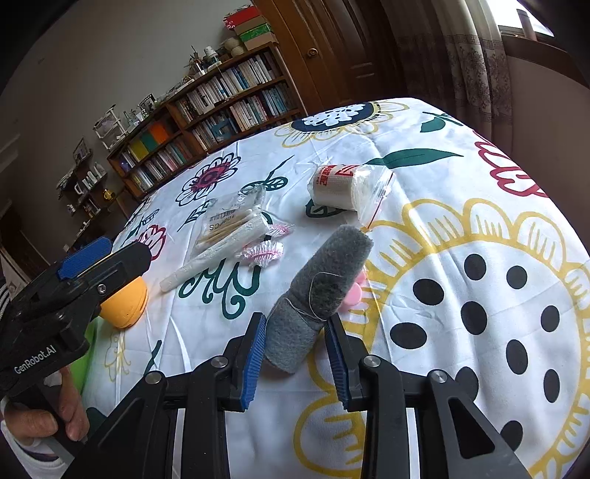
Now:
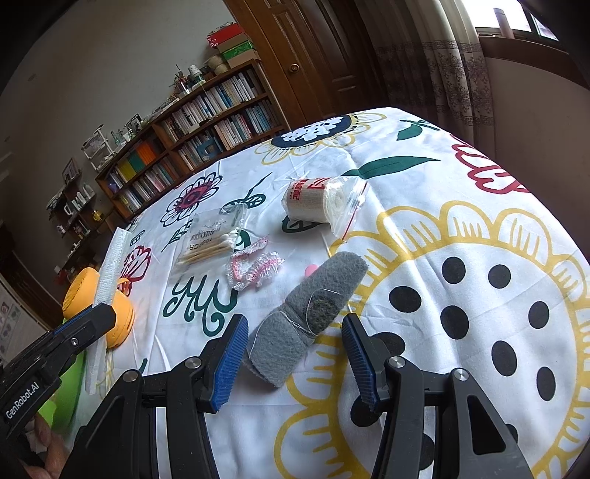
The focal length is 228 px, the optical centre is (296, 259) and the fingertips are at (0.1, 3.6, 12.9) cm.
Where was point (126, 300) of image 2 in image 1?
[139, 280]
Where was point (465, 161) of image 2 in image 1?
[488, 160]
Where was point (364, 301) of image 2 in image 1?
[389, 291]
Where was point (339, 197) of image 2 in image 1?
[366, 185]
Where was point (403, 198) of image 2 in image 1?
[427, 191]
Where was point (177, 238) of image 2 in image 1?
[194, 218]
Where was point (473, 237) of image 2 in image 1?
[494, 236]
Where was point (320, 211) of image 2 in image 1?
[348, 198]
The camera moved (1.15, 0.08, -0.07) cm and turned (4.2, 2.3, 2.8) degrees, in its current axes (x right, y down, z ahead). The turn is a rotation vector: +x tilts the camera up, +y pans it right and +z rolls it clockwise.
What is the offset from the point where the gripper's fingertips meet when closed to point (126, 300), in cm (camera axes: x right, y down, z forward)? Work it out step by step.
Same point in image 1: (139, 280)
Lens distortion: too large to triangulate
Depth by eye ≈ 21.2 cm
Right of the camera ≈ -20.2 cm
Down from the camera ≈ 4.9 cm
From the fingertips = (right, down, depth) - fingertips = (-20.2, 4.9, 21.2) - (0.1, 3.6, 12.9) = (-20.3, 1.3, 8.3) cm
Between the fingers? no
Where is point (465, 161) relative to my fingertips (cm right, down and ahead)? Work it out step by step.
Same point in image 1: (488, 160)
Lens distortion: too large to triangulate
Depth by eye ≈ 17.4 cm
Right of the camera ≈ 17.8 cm
Down from the camera ≈ -10.3 cm
From the fingertips = (right, down, depth) - fingertips = (17.8, -10.3, 17.4) - (0.1, 3.6, 12.9) = (17.7, -13.9, 4.5) cm
Between the fingers? no
